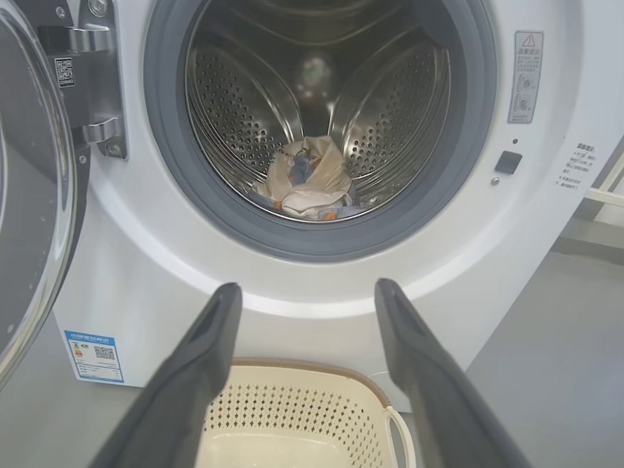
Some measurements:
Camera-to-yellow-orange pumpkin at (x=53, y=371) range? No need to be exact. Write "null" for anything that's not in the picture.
null

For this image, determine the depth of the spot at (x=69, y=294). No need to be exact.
~41 centimetres

